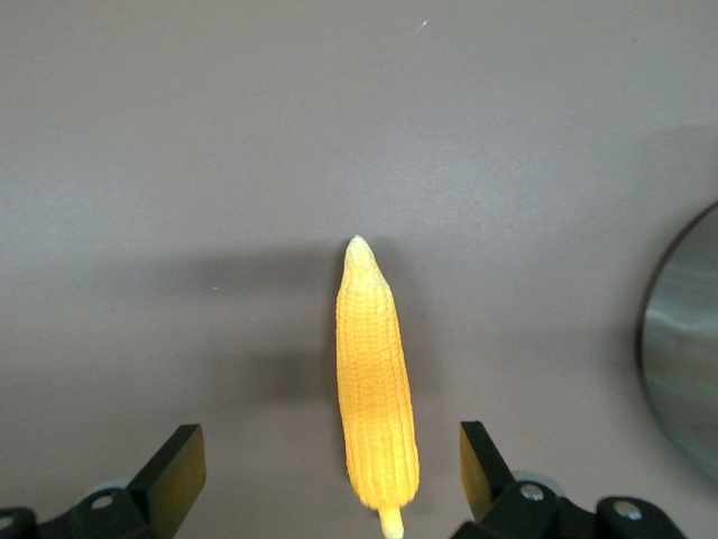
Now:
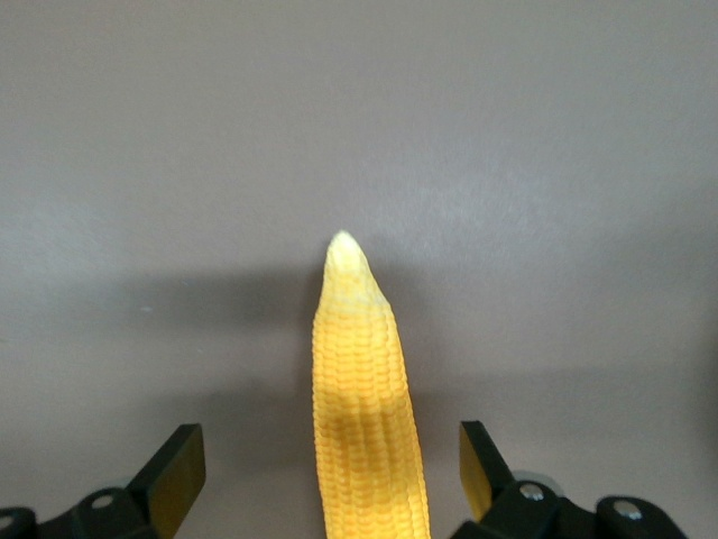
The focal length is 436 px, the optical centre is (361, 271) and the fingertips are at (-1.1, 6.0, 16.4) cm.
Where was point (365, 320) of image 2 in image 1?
[372, 297]
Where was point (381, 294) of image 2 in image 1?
[384, 279]
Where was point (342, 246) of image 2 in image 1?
[357, 246]
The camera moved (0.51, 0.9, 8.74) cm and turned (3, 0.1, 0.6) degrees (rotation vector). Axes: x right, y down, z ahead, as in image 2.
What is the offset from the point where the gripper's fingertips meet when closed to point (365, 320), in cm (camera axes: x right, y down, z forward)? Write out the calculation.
In image 1: (372, 297)
Lens distortion: small
Corrected for the turn = (372, 297) rotated by (-3, -0.1, -0.6) degrees = (372, 320)
Parallax in x = 372 − 365 = 7 px, too small to triangulate
Depth by eye ≈ 17.9 cm
Right of the camera = (x − centre x) × depth ÷ focal length = (365 − 361) × 17.9 ÷ 436 = 0.2 cm
Down from the camera = (y − centre y) × depth ÷ focal length = (320 − 271) × 17.9 ÷ 436 = 2.0 cm
From the fingertips = (right, down, depth) − fingertips = (0.2, 2.0, 17.9) − (-1.1, 6.0, 16.4) = (1.3, -4.0, 1.5) cm
Would closing now pinch that exact spot? no
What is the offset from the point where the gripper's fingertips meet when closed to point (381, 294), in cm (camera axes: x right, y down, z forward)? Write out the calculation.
In image 1: (384, 279)
Lens distortion: small
Corrected for the turn = (384, 279) rotated by (-3, -0.1, -0.6) degrees = (383, 302)
Parallax in y = 302 − 294 = 8 px, too small to triangulate
Depth by eye ≈ 19.5 cm
Right of the camera = (x − centre x) × depth ÷ focal length = (381 − 361) × 19.5 ÷ 436 = 0.9 cm
Down from the camera = (y − centre y) × depth ÷ focal length = (294 − 271) × 19.5 ÷ 436 = 1.0 cm
From the fingertips = (right, down, depth) − fingertips = (0.9, 1.0, 19.5) − (-1.1, 6.0, 16.4) = (2.0, -5.0, 3.1) cm
Would closing now pinch that exact spot? no
